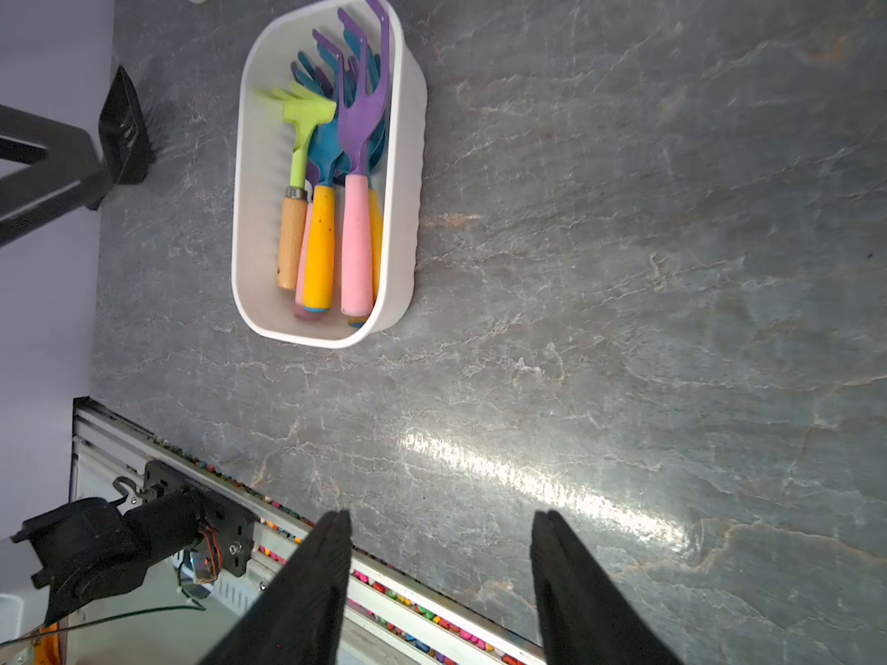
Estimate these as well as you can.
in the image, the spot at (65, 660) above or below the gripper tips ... below
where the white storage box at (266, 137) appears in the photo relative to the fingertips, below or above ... above
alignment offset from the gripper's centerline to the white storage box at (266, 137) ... left: 157 mm, up: 78 mm
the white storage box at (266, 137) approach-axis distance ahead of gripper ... 307 mm
